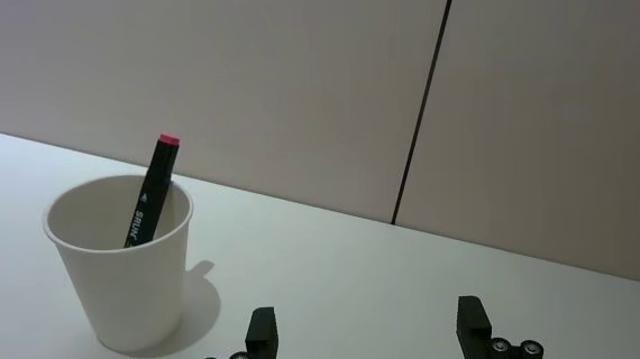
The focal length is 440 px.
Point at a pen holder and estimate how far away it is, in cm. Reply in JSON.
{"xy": [121, 265], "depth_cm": 27.6}
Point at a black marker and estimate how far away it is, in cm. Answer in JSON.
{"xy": [148, 195], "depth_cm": 31.4}
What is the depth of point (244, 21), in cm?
42.8
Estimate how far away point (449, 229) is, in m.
0.519
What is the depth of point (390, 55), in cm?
42.3
